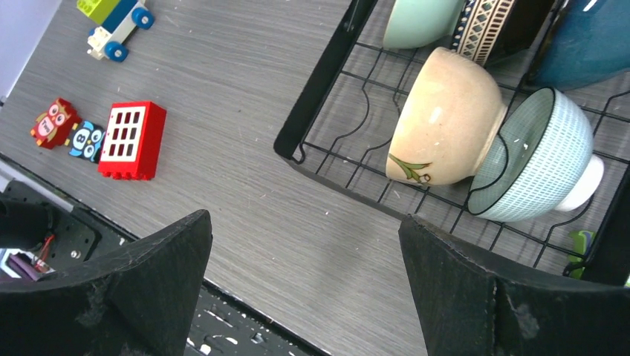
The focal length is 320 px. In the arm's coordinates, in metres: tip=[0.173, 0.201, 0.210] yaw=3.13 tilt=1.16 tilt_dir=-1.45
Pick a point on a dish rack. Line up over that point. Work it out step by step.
Dish rack: at (335, 133)
Going straight down, the gripper lands at: (361, 247)
Offset right in the image ~ -0.024 m
Offset up in the image ~ 0.128 m
Image right, in the arm's axes = (cos(yaw), sin(yaw)) = (cos(3.13), sin(3.13)) = (-1.000, 0.012)
Image up, in the arm's axes = (-sin(yaw), cos(yaw)) = (-0.012, -1.000)
Move = offset right * image right + offset up * image up = -0.024 * (-1.000, 0.012) + 0.128 * (-0.012, -1.000) = (0.022, -0.128) m
New position = tip + move = (0.173, 0.201) + (0.022, -0.128) = (0.195, 0.073) m
Distance to move = sqrt(0.022**2 + (-0.128)**2) = 0.130 m
Lined up to begin with (within 0.02 m)? 0.130 >= 0.02, so no
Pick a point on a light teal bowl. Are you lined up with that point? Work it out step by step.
Light teal bowl: at (541, 150)
Going straight down, the gripper lands at: (361, 247)
Offset right in the image ~ 0.132 m
Offset up in the image ~ 0.052 m
Image right, in the arm's axes = (cos(yaw), sin(yaw)) = (cos(3.13), sin(3.13)) = (-1.000, 0.012)
Image up, in the arm's axes = (-sin(yaw), cos(yaw)) = (-0.012, -1.000)
Move = offset right * image right + offset up * image up = 0.132 * (-1.000, 0.012) + 0.052 * (-0.012, -1.000) = (-0.133, -0.050) m
New position = tip + move = (0.173, 0.201) + (-0.133, -0.050) = (0.040, 0.151) m
Distance to move = sqrt((-0.133)**2 + (-0.050)**2) = 0.142 m
Lined up (within 0.02 m)? 0.142 >= 0.02, so no
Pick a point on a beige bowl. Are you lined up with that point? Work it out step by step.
Beige bowl: at (453, 110)
Going straight down, the gripper lands at: (361, 247)
Offset right in the image ~ 0.082 m
Offset up in the image ~ 0.084 m
Image right, in the arm's axes = (cos(yaw), sin(yaw)) = (cos(3.13), sin(3.13)) = (-1.000, 0.012)
Image up, in the arm's axes = (-sin(yaw), cos(yaw)) = (-0.012, -1.000)
Move = offset right * image right + offset up * image up = 0.082 * (-1.000, 0.012) + 0.084 * (-0.012, -1.000) = (-0.083, -0.083) m
New position = tip + move = (0.173, 0.201) + (-0.083, -0.083) = (0.090, 0.118) m
Distance to move = sqrt((-0.083)**2 + (-0.083)**2) = 0.117 m
Lined up (within 0.02 m)? 0.117 >= 0.02, so no
